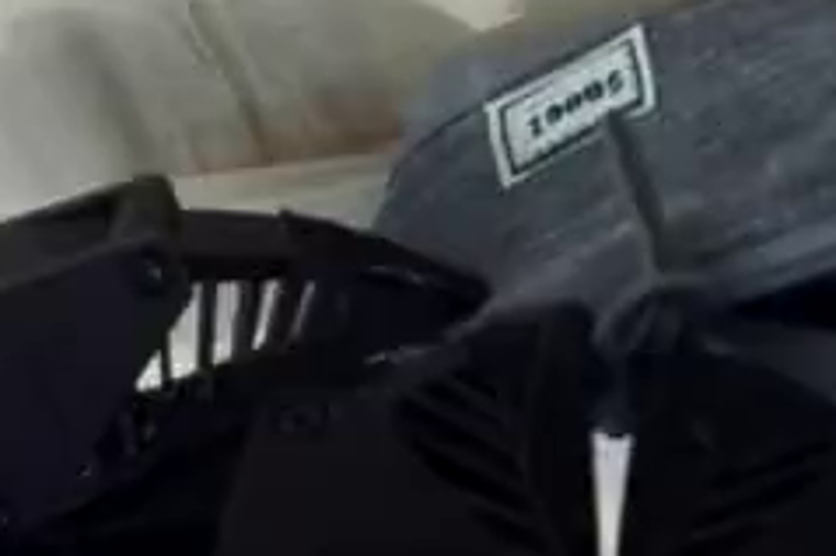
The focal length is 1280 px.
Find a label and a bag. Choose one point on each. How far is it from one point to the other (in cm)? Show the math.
Label: at (547, 117), depth ~ 24.9 cm
Bag: at (655, 169), depth ~ 22.8 cm
Gap across the image ~ 2.3 cm
Depth gap = 24.9 - 22.8 = 2.1 cm
Straight-line distance = sqrt(gap across the image**2 + depth gap**2) = sqrt(2.3**2 + 2.1**2) = 3.1 cm
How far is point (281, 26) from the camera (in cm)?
29.1
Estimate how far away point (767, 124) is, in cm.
22.0
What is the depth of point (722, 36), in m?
0.234
